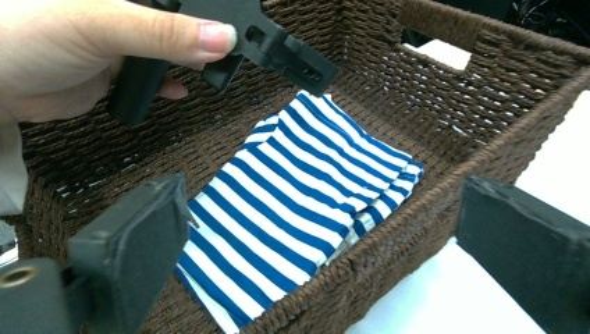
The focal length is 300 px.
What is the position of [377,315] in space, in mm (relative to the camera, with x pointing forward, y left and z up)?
(219, -60, -108)

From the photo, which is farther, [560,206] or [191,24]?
[560,206]

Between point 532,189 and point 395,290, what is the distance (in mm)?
165

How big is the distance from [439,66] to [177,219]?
0.302 m

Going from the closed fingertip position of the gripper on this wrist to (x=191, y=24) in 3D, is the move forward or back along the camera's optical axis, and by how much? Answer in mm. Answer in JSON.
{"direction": "forward", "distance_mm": 34}

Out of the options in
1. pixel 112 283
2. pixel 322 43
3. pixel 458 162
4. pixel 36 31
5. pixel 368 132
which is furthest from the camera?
pixel 322 43

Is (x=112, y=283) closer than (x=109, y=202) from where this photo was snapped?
Yes

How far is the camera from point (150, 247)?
0.225ft

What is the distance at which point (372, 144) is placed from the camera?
300 millimetres

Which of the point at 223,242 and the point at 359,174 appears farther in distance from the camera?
the point at 359,174

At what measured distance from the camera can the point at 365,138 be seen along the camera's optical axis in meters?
0.303

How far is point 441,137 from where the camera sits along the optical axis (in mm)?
321

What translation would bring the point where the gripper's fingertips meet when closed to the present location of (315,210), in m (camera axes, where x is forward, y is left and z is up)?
(0.132, -0.008, -0.029)

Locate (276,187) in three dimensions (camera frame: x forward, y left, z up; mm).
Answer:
(268, 16, -18)

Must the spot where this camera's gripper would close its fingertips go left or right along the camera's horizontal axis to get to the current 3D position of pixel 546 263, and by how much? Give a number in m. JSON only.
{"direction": "right", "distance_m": 0.046}

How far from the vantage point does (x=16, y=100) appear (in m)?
0.159

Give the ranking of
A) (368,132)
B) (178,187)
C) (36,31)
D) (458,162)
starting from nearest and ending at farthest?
(178,187) → (36,31) → (458,162) → (368,132)

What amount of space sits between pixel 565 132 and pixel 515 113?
107 millimetres

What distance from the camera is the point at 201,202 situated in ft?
0.895

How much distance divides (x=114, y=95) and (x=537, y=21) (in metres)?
1.996

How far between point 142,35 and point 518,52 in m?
0.270

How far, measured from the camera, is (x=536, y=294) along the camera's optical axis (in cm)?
6.8

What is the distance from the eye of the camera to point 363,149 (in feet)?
0.962

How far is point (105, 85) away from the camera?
18.8 cm

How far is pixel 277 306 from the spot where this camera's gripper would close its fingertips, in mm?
49

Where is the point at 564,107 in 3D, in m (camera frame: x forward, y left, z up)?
(0.199, -0.179, 0.039)

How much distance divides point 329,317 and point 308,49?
14.7 centimetres
